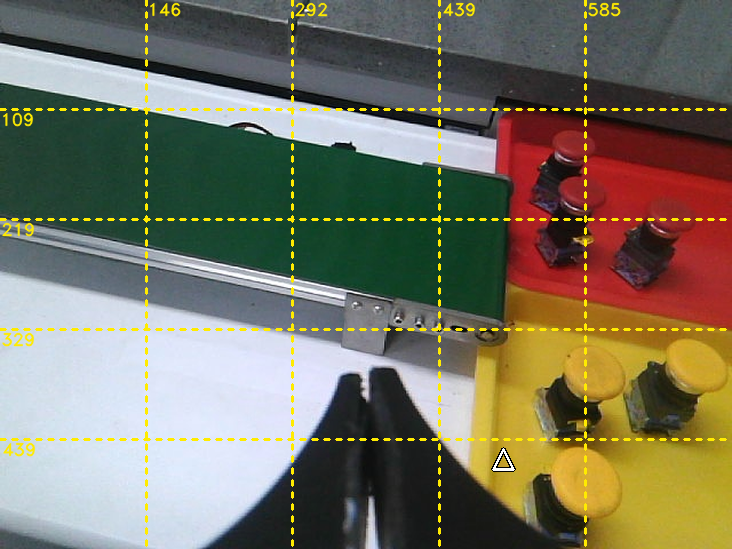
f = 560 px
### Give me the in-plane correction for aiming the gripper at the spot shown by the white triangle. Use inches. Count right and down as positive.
(+3.7, +7.6)

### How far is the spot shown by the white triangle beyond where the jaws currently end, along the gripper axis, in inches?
8.7

